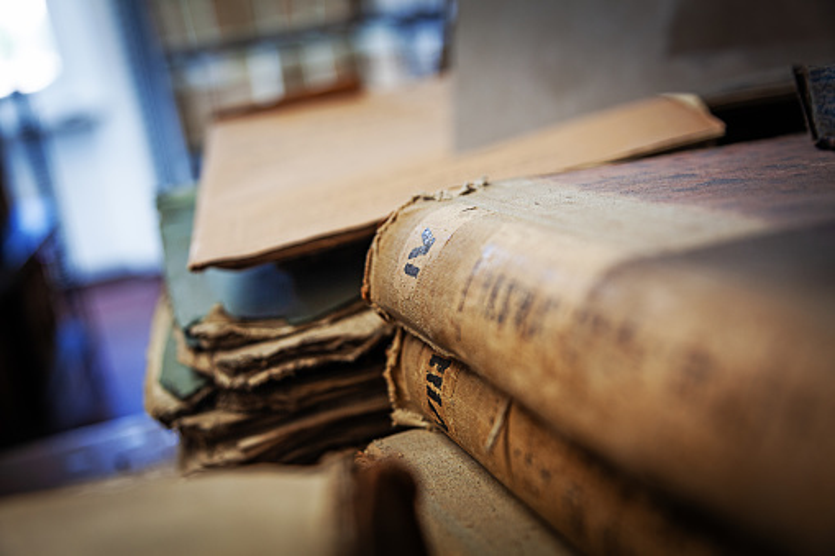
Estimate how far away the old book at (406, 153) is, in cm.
35.0
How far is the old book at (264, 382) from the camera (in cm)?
26.3
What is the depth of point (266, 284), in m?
0.272
